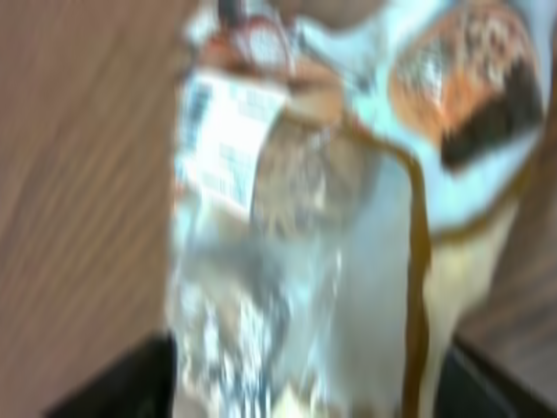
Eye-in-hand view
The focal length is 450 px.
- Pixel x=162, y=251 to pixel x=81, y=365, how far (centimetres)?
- 10.0cm
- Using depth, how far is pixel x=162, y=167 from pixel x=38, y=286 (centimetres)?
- 12.6cm
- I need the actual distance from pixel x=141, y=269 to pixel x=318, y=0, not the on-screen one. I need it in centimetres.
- 14.7cm
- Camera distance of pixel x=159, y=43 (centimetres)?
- 19.7cm
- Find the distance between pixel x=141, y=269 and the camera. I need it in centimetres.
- 22.5cm
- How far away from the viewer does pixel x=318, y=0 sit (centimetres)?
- 15.7cm
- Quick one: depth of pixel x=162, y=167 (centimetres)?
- 20.7cm
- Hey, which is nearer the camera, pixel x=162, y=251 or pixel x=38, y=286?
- pixel x=162, y=251
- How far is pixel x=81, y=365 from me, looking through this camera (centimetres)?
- 26.2cm
